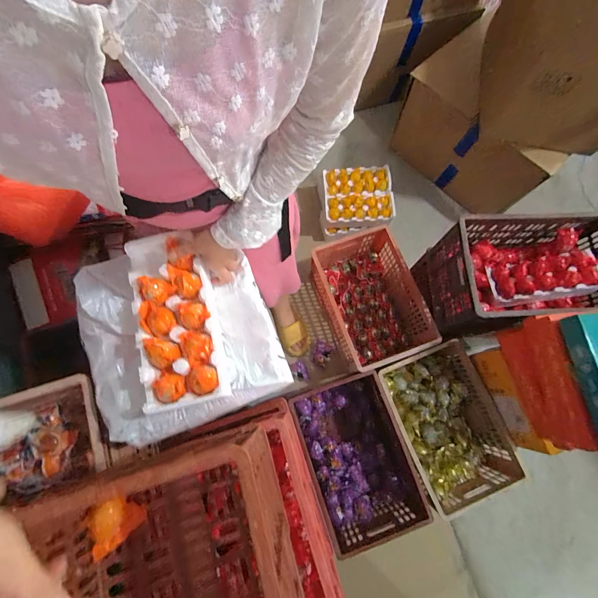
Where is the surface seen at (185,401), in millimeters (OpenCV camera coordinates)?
(-171, 154, 480)

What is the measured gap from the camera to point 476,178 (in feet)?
4.439

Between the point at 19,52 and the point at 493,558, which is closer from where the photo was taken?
the point at 19,52

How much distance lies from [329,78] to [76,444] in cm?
75.2

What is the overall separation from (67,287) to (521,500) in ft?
6.196

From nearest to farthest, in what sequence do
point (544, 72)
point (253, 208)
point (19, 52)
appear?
point (19, 52), point (253, 208), point (544, 72)

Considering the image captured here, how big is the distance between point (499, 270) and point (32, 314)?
1580 mm

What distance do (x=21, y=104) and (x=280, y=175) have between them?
28.0 cm

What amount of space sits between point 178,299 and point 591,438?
0.906 m

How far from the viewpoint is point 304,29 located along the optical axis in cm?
22.6

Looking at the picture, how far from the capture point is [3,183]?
81.5cm

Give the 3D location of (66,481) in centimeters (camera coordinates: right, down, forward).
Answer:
(-43.0, 33.7, 59.1)

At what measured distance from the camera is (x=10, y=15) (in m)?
0.163

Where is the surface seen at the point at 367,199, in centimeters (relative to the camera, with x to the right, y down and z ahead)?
(29.0, -42.2, 135.8)

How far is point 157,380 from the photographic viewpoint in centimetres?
50.3

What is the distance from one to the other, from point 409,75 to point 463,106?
269 millimetres

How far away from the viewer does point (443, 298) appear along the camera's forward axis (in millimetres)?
1080

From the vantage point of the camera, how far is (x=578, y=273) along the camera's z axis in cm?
95.6

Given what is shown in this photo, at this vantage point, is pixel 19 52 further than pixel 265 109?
No

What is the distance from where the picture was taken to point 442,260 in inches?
42.36

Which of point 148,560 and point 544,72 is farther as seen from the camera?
point 544,72

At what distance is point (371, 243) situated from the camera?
51.77 inches

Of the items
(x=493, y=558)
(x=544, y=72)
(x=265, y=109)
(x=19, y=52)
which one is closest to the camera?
(x=19, y=52)
